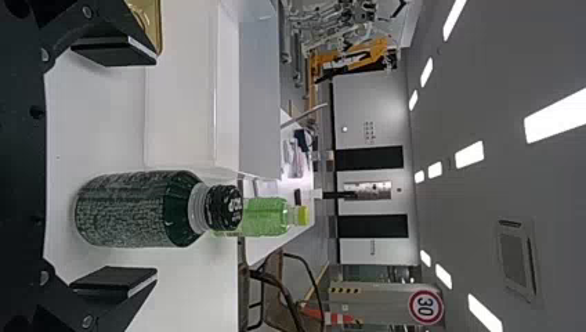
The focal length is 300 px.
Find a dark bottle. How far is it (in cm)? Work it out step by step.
Location: (145, 209)
Endpoints: (75, 209), (241, 209)
Size in pixels = 241 − 75 = 166 px
Physical size ≈ 13.4 cm
Depth = focal length × physical size / size in pixels = 300 × 13.4 / 166 = 24.2 cm
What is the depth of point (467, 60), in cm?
423.0
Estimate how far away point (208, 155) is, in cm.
30.0
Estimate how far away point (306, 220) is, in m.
0.455
